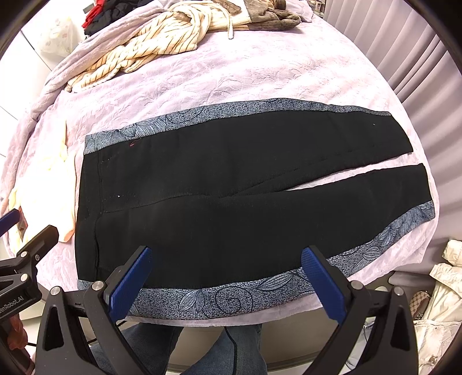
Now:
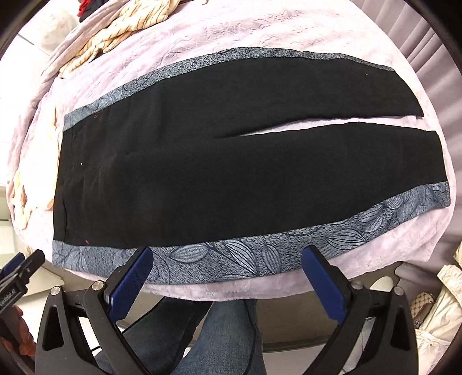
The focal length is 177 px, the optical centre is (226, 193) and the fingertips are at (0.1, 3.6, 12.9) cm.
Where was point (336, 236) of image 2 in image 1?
[367, 252]
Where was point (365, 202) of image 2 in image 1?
[381, 227]
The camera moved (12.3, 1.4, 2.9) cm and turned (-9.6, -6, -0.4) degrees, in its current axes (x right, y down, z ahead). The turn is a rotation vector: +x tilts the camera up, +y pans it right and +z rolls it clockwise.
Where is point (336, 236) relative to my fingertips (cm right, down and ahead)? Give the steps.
Match in image 1: (367, 252)
Lens distortion: too large to triangulate
Depth by eye ≈ 16.4 cm
Right of the camera ≈ 12.2 cm
Down from the camera ≈ 4.8 cm
From the fingertips = (right, down, depth) - fingertips = (12.2, 4.8, 16.4) - (0.1, 3.6, 12.9) = (12.1, 1.2, 3.5) cm
If I closed now, would that point be between the fingertips? no
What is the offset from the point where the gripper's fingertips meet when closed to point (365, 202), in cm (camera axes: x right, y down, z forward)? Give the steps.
Match in image 1: (381, 227)
Lens distortion: too large to triangulate
Depth by eye ≈ 15.9 cm
Right of the camera ≈ 16.3 cm
Down from the camera ≈ 1.2 cm
From the fingertips = (right, down, depth) - fingertips = (16.3, 1.2, 15.9) - (0.1, 3.6, 12.9) = (16.2, -2.4, 3.0) cm
If I closed now, would that point be between the fingertips? no
